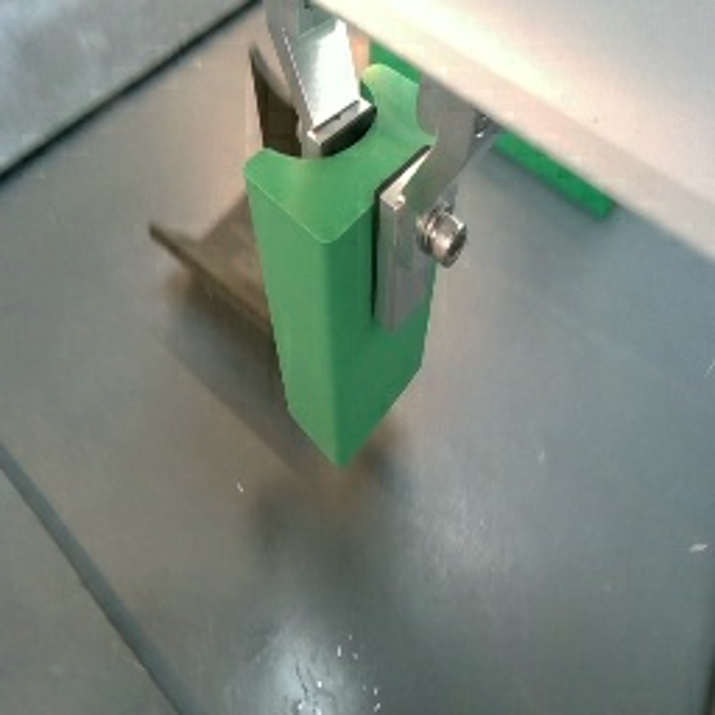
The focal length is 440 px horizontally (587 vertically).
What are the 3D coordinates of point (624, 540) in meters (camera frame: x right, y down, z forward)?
(0.133, 0.067, 0.209)

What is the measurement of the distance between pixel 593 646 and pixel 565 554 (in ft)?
0.100

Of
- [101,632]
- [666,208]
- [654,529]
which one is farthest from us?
[654,529]

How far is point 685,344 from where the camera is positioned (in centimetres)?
25.8

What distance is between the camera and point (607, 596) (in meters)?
0.198

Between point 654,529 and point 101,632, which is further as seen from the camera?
point 654,529

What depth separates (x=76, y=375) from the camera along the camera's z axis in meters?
0.259

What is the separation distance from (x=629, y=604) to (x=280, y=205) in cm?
20.1

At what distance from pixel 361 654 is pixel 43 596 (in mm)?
137

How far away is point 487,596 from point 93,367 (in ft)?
0.787

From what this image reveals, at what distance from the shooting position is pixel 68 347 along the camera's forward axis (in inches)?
10.56

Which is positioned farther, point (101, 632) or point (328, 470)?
point (328, 470)

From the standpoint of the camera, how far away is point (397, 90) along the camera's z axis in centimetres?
15.3

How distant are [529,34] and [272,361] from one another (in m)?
0.211

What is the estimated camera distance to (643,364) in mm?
253

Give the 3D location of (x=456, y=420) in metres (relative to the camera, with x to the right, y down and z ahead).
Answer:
(0.059, 0.026, 0.240)

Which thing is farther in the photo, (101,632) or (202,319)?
(202,319)

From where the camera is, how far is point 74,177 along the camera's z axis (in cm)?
34.2

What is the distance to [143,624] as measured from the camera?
0.198 meters

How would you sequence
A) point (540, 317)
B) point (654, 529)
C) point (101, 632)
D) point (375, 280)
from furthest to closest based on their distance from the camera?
point (540, 317) > point (654, 529) > point (101, 632) > point (375, 280)

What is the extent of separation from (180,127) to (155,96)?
0.049 m

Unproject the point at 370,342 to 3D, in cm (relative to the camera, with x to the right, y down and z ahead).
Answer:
(0.8, -0.4, 16.2)

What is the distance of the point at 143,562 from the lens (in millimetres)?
210
